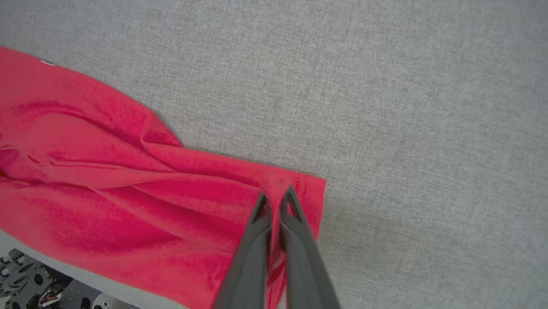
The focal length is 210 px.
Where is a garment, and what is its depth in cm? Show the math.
Pixel: (128, 204)
Endpoints: (100, 275), (165, 126)
Size in pixels = √((165 − 100)² + (275 − 126)²) = 163 px
Actual size ≈ 11.4 cm
Distance = focal length × actual size / size in pixels = 210 × 11.4 / 163 = 14.7 cm
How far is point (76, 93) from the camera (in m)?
0.141
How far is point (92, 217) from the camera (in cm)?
14.2
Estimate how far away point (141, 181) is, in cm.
13.3
